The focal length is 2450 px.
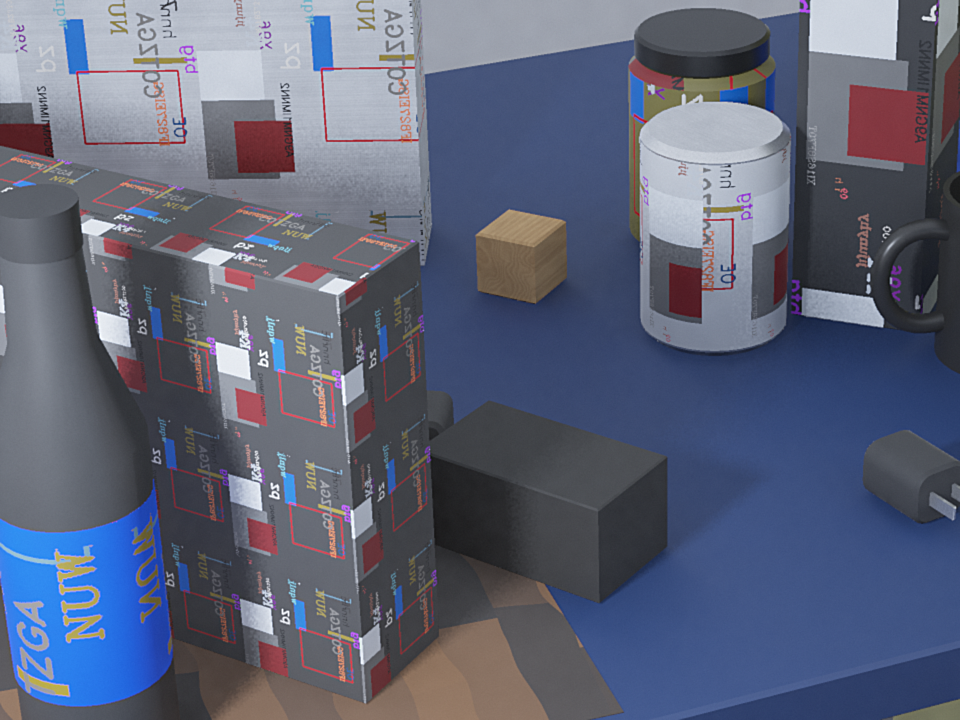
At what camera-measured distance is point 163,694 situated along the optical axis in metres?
0.929

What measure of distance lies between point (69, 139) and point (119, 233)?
1.246ft

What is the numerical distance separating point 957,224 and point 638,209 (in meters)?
0.213

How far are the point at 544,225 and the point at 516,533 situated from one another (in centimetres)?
28.7

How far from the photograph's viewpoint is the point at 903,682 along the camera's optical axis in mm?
995

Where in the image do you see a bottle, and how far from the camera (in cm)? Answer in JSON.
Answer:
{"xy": [74, 488], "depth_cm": 86.8}

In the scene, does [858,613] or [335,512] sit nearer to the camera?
[335,512]

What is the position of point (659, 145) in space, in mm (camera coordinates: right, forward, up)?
(87, 1191, 104)

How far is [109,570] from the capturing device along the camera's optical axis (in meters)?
0.888

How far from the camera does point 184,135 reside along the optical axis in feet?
4.281

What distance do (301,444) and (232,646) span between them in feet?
0.376

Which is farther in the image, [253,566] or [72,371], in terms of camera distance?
[253,566]

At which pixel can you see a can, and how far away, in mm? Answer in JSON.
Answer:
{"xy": [714, 227], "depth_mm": 1191}

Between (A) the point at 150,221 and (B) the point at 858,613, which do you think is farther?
(B) the point at 858,613

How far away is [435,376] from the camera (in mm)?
1219

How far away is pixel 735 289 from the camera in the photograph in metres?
1.207

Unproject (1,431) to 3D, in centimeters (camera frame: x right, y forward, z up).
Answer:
(-17.0, 87.1, -2.5)

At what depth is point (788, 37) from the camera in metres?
1.630

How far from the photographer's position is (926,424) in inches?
45.62
